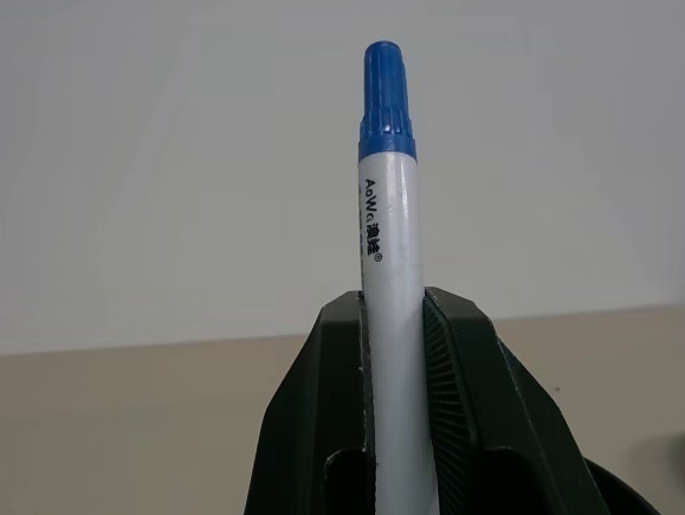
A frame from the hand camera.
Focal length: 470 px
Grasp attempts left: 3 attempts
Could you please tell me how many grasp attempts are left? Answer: 3 attempts
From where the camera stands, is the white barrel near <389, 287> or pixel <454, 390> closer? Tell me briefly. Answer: Pixel <454, 390>, by the look of it.
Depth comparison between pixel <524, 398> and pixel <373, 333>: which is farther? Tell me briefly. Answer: Looks like pixel <373, 333>.
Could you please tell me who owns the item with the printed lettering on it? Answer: I'm sorry, but the photo can't tell me who owns it.
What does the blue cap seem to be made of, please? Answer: The blue cap seems to be made of plastic.
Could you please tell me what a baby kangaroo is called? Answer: A joey
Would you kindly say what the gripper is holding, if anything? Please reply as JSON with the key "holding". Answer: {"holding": "a white marker pen with a blue cap"}
